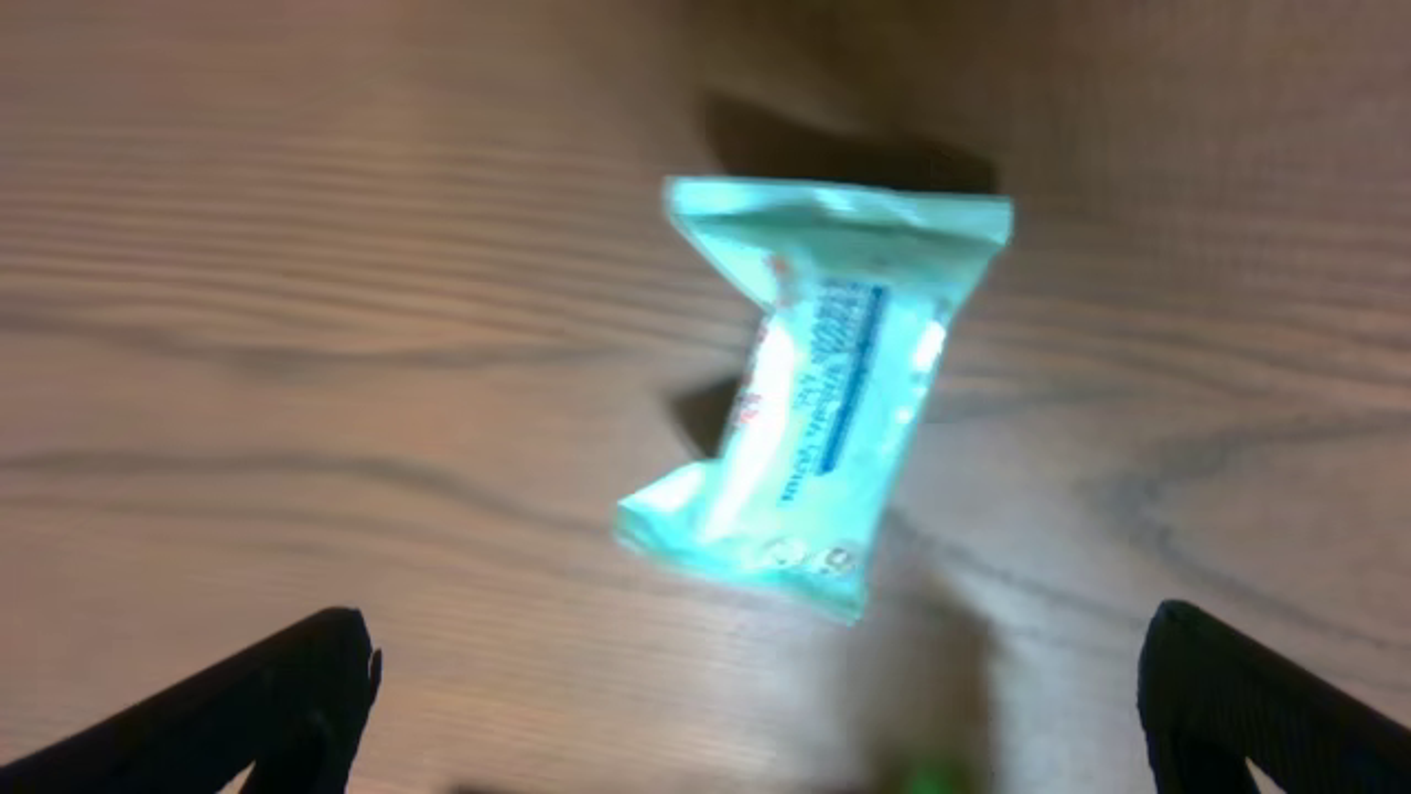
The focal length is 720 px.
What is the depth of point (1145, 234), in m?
0.192
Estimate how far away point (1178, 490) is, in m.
0.210
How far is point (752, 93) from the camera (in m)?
0.200
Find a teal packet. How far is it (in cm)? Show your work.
Pixel: (821, 420)
Edges: (781, 589), (842, 186)
Apparent size = sqrt((842 - 781)^2 + (589 - 186)^2) = 408 px
True size ≈ 10.6 cm
Distance from the camera = focal length * true size / apparent size = 720 * 10.6 / 408 = 18.7 cm
